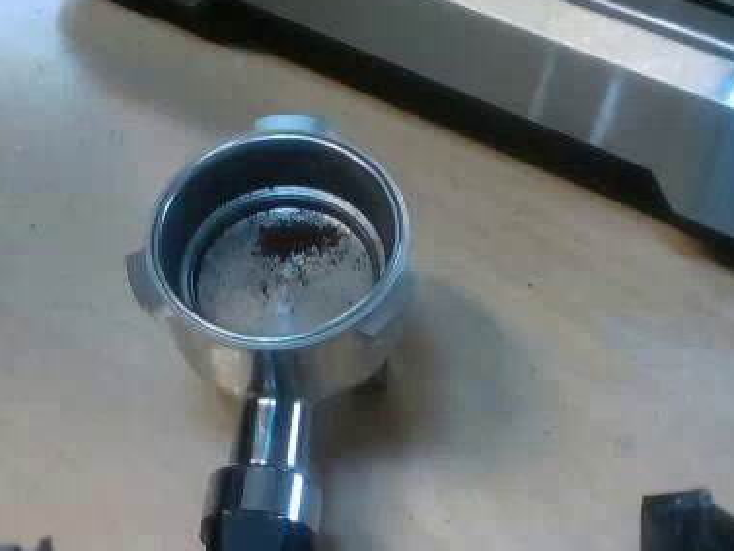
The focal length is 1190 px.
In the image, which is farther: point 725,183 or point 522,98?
point 522,98

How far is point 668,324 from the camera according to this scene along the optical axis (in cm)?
32.8

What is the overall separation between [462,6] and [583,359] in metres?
0.103

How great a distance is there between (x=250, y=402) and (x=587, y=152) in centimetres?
13.1

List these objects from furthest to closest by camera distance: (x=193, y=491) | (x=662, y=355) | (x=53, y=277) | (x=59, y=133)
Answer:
1. (x=59, y=133)
2. (x=53, y=277)
3. (x=662, y=355)
4. (x=193, y=491)

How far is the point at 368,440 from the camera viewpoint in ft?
1.004

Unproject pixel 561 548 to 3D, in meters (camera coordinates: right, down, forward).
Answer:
(0.047, 0.066, 0.286)

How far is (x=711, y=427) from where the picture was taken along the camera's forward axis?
1.004 ft

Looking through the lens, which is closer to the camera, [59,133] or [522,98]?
[522,98]

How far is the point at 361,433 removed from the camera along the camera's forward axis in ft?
1.008

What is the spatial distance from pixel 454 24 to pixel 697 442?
13.3 cm

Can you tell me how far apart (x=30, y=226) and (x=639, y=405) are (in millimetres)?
185

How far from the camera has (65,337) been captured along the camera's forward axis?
33.0 cm

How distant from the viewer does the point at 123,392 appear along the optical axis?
1.043ft

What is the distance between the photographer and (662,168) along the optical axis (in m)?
0.325

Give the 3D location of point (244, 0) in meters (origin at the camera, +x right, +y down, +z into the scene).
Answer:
(-0.039, -0.087, 0.381)

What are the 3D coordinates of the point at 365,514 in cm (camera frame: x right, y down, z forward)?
(0.0, 5.9, 29.2)

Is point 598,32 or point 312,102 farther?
point 312,102

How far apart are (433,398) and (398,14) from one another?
0.374ft

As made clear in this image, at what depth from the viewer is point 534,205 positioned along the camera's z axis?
357mm

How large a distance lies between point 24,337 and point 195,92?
10.7 centimetres

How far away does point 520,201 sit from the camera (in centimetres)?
35.8

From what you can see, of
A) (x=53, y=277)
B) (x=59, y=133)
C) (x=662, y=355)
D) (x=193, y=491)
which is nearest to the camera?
(x=193, y=491)
